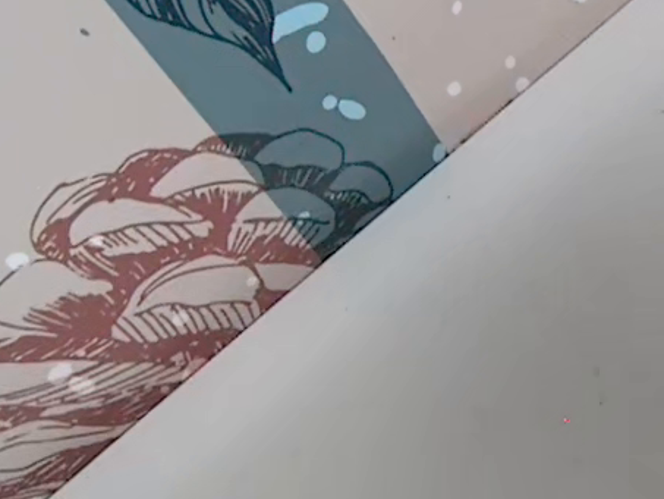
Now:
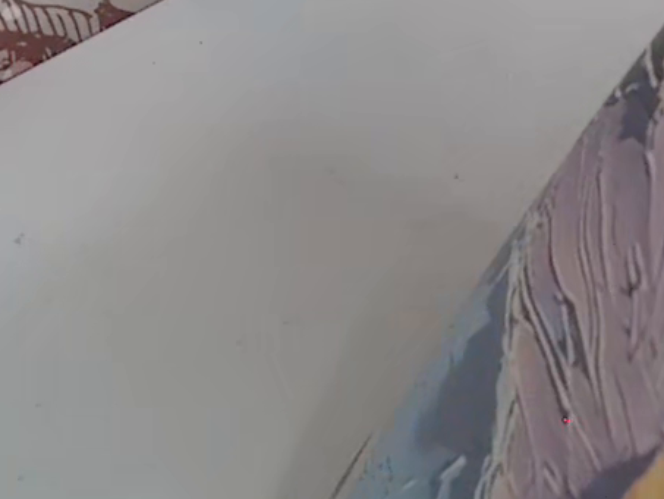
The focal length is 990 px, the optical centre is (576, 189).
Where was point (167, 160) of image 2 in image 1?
[327, 435]
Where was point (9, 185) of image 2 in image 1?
[192, 486]
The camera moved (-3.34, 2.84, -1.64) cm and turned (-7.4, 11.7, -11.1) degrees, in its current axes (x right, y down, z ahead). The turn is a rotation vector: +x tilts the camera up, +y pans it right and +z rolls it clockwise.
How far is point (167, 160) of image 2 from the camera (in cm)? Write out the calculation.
In image 1: (327, 435)
Lens distortion: small, but non-square pixels can throw off triangulation
Depth by eye ≈ 44.7 cm
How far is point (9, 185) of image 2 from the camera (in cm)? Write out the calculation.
In image 1: (192, 486)
Lens distortion: small, but non-square pixels can throw off triangulation
Depth by eye ≈ 44.2 cm
